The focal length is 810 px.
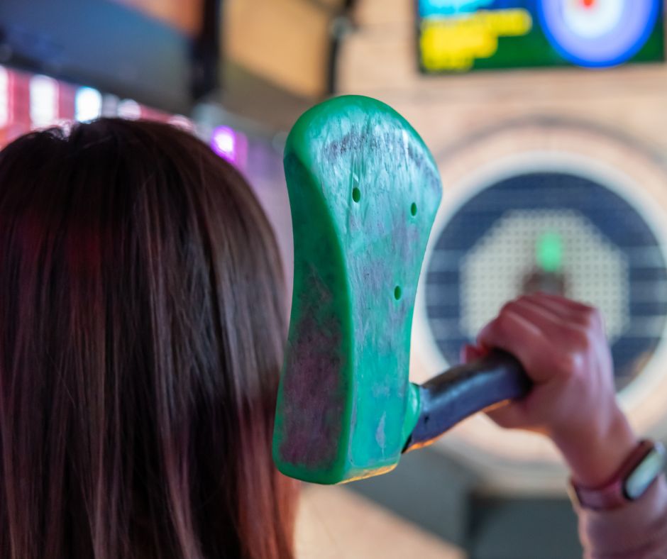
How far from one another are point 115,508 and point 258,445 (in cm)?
7

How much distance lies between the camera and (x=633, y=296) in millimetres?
1826

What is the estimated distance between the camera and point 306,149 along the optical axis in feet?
0.82

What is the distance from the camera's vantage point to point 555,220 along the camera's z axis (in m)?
1.86

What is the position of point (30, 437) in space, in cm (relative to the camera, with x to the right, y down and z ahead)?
(-13, 7, 36)

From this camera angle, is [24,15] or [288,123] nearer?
[24,15]

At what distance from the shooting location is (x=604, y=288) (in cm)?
184

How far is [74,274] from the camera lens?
13.7 inches

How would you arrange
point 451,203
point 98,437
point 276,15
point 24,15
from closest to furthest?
point 98,437, point 24,15, point 276,15, point 451,203

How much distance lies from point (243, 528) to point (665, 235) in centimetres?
166

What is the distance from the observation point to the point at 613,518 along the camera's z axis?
0.51 m

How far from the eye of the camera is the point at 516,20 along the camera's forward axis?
1784 millimetres

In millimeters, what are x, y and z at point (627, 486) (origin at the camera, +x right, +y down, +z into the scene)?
(183, 129, 505)

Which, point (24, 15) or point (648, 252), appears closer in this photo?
point (24, 15)

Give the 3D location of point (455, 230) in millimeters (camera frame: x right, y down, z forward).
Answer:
(287, -115, 1914)

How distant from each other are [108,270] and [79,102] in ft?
2.78

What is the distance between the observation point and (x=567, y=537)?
1.73m

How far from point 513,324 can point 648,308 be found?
58.3 inches

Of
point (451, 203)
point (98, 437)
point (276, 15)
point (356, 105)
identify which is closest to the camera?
point (356, 105)

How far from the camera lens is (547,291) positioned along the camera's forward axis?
182 cm

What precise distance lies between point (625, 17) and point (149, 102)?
1.11 metres

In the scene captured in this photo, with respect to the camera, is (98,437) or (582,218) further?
(582,218)

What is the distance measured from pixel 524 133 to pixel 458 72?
0.22 m
